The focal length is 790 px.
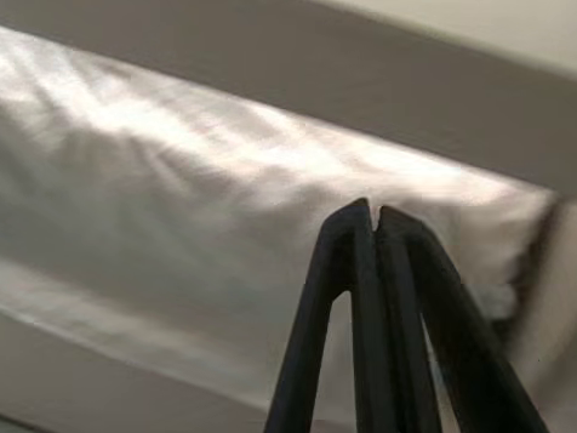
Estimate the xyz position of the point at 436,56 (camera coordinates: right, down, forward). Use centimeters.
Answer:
(9.1, -9.8, 49.1)

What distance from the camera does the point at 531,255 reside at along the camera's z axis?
2.729 ft

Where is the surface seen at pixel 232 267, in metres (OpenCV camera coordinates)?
(-0.060, 0.055, 0.855)

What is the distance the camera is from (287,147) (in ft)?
2.753

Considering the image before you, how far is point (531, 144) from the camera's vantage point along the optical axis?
0.524 m

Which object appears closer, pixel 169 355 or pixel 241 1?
pixel 241 1

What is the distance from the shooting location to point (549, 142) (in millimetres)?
517

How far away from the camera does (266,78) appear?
55.0 centimetres

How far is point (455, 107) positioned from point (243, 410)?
53.0cm

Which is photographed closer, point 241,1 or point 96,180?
point 241,1

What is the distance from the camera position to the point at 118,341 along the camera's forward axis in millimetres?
893

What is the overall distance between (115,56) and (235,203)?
275mm

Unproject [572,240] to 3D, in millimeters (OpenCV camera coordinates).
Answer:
(263, 22, 726)

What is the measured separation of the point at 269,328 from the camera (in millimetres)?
865

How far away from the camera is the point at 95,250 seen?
0.900m

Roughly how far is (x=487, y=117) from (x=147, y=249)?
18.55 inches

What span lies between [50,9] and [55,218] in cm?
38.3

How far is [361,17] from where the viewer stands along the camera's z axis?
0.488 metres

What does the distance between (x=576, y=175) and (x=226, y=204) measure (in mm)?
396

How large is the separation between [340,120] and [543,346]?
31.2cm
